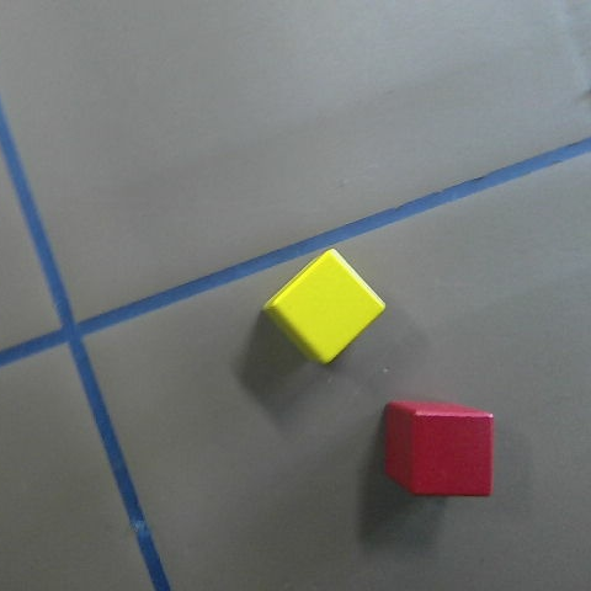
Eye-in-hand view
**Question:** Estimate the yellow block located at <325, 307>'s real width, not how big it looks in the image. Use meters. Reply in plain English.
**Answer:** In reality, the yellow block located at <325, 307> is 0.056 m wide.

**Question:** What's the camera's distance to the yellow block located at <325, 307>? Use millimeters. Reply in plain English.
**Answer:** The range from the camera to the yellow block located at <325, 307> is 337 mm.

